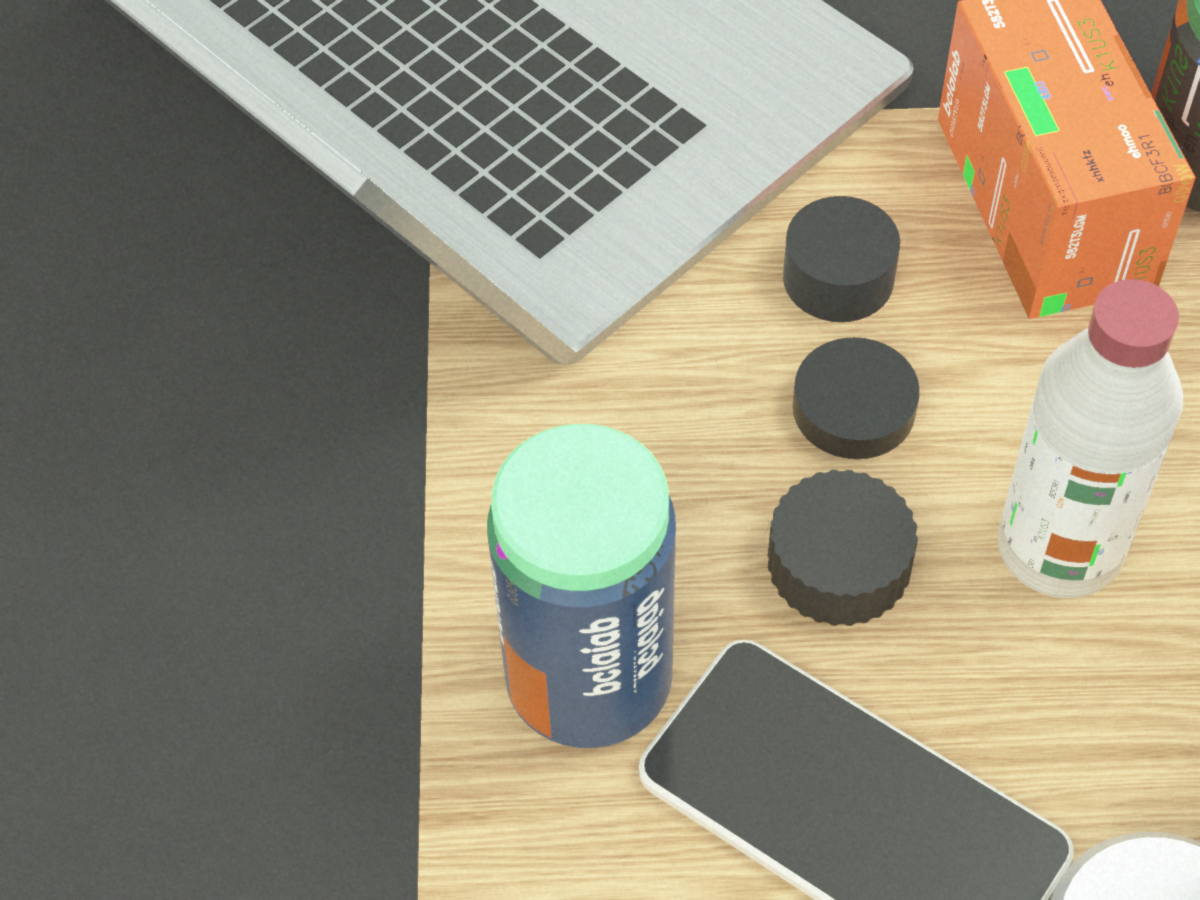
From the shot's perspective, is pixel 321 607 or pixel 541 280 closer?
pixel 321 607

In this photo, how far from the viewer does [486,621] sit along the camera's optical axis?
0.877 metres

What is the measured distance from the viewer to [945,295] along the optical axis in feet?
3.162

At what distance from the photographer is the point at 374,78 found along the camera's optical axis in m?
1.025

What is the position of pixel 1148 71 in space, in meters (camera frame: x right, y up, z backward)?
(0.269, 0.186, -1.036)

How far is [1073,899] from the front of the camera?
2.527 feet

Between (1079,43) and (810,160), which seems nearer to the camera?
(1079,43)

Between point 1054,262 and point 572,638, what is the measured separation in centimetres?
30.3

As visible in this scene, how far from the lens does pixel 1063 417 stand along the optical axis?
0.786m

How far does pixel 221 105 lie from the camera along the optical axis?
3.396 ft

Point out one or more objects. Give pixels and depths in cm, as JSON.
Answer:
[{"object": "cap", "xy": [855, 398], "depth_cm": 91.5}, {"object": "cylinder", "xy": [841, 258], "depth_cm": 94.2}]

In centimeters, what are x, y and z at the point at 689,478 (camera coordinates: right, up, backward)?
(3.9, -1.2, -91.3)

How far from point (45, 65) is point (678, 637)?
1.467 feet

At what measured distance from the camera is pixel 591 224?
0.975 metres

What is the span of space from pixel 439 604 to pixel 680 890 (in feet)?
0.523

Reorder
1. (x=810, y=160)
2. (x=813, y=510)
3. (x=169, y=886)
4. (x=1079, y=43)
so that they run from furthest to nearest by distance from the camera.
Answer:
1. (x=810, y=160)
2. (x=1079, y=43)
3. (x=813, y=510)
4. (x=169, y=886)

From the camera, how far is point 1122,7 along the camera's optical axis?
1.060 m

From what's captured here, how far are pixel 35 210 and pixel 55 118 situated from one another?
58 mm
